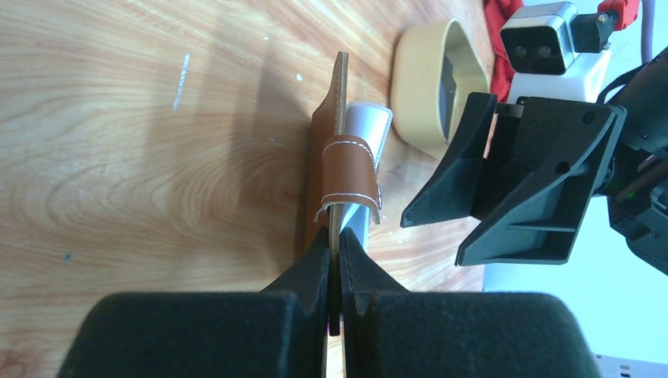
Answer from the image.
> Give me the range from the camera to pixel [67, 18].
10 centimeters
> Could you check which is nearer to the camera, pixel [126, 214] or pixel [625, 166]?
pixel [126, 214]
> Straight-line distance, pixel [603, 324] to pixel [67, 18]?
89 centimeters
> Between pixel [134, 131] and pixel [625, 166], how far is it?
33 centimeters
